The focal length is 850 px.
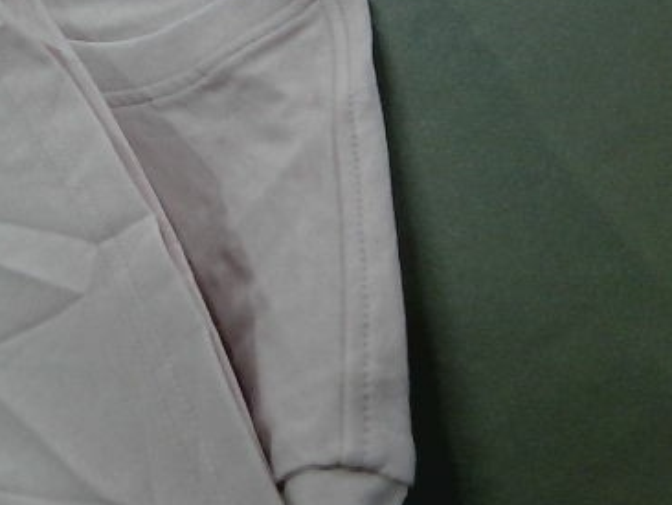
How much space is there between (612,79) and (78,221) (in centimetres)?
14.6

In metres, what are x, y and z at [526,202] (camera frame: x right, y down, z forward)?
(0.046, -0.012, 0.214)

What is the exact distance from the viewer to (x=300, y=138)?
0.23 meters

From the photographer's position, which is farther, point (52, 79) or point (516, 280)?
point (52, 79)

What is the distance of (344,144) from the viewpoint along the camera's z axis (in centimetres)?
22.2

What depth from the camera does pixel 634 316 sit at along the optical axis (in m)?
0.20

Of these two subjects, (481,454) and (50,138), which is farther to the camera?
(50,138)

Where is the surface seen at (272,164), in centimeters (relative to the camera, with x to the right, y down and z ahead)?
(-1.7, -2.4, 22.7)

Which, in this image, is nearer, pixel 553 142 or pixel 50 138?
pixel 553 142

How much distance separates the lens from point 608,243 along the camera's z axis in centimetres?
20.9

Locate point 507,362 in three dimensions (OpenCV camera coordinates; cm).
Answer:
(4.0, 2.6, 20.9)

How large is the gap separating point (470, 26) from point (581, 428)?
10.3 centimetres

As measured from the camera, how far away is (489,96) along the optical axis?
0.721 feet

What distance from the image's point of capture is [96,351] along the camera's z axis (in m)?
0.23

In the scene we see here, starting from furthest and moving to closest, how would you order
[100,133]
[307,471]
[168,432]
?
[100,133] → [168,432] → [307,471]

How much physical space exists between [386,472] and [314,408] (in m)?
0.02

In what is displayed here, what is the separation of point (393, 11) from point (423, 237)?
0.205 feet

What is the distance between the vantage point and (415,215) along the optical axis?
21.8 cm

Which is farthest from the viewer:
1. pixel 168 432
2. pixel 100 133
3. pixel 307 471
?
pixel 100 133

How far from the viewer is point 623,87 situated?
0.702 feet

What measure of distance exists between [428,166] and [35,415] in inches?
4.90

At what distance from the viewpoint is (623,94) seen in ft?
0.70
